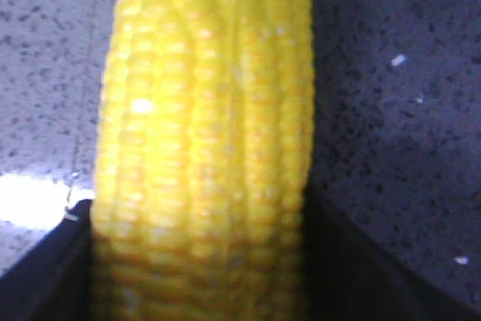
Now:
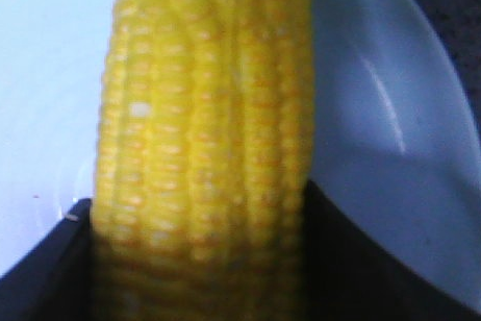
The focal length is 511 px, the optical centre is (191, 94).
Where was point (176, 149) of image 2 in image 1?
moved
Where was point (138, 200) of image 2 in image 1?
moved
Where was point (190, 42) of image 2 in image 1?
moved
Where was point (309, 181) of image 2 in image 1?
on the gripper
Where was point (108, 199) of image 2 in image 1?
moved
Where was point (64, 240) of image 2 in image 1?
on the gripper
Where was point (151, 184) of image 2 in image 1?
moved
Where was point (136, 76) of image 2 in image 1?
moved
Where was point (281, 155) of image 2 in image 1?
moved
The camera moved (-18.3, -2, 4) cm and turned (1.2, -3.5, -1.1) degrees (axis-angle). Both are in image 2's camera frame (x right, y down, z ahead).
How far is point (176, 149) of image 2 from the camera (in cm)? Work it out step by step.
Same point in image 1: it moved, so can't triangulate
Estimated depth ≈ 9.4 cm
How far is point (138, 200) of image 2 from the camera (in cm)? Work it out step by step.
Same point in image 1: it moved, so can't triangulate
Estimated depth ≈ 9.5 cm
